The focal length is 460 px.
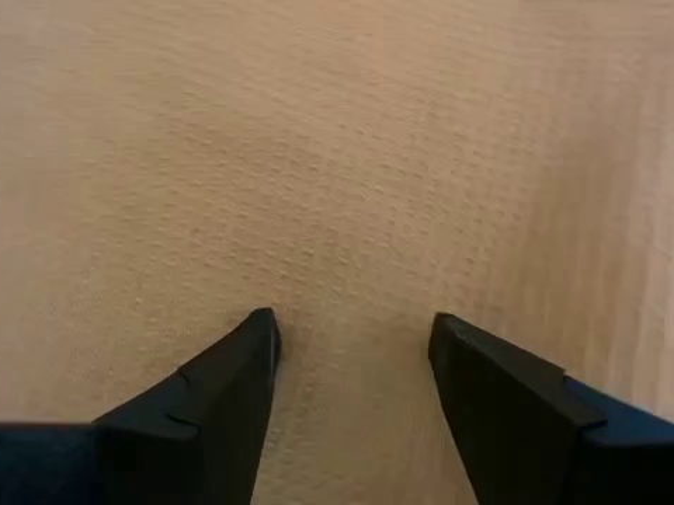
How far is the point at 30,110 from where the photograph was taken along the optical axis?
4.31 inches

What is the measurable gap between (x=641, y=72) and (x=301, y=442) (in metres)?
0.134

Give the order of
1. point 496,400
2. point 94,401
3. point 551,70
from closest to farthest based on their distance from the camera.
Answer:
point 496,400
point 94,401
point 551,70

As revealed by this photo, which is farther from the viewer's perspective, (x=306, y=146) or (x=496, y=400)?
(x=306, y=146)

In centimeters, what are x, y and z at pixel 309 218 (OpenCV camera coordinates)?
(-0.7, -0.9, 11.5)

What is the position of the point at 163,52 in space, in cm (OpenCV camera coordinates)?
(-4.6, -5.3, 11.7)

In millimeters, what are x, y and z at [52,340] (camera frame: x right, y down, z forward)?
(-68, 21, 103)

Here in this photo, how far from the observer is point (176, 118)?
11.5 cm

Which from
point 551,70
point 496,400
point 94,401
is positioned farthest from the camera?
point 551,70

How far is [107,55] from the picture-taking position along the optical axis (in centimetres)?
11.4

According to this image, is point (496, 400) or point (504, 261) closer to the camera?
point (496, 400)

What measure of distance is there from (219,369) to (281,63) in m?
0.084

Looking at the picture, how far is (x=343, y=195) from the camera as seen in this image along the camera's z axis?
0.117m

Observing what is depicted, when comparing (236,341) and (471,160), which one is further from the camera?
(471,160)

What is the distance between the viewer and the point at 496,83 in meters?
0.127

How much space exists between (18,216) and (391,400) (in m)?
0.102

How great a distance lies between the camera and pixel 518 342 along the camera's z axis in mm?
116

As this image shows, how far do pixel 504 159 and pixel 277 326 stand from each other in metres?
0.073

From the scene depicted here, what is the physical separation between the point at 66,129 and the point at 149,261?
0.041m

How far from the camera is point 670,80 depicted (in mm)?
133

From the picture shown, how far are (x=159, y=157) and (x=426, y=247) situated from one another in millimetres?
72

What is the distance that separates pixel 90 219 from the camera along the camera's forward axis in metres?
0.108

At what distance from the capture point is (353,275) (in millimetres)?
114
